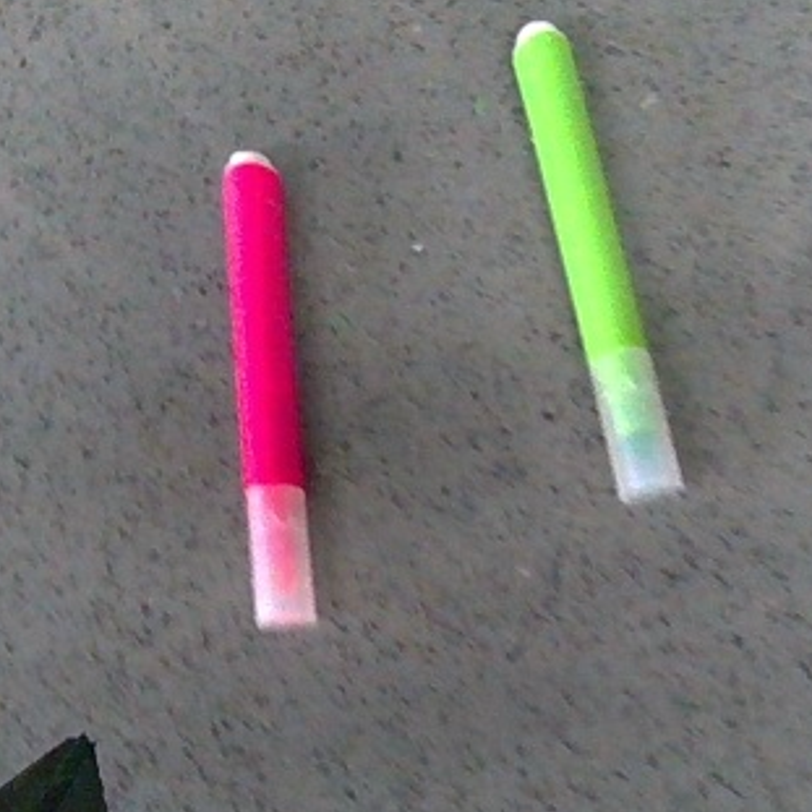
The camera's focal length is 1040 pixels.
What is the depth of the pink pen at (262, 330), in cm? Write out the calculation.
Actual size ≈ 13.2 cm
Endpoints: (249, 151), (285, 625)
Size in the image = √((285 − 249)² + (625 − 151)²) = 475 px
Depth = focal length × actual size / size in the image = 1040 × 13.2 / 475 = 28.9 cm
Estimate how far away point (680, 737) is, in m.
0.246
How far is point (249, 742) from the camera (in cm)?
26.8
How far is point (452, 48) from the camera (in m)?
0.296
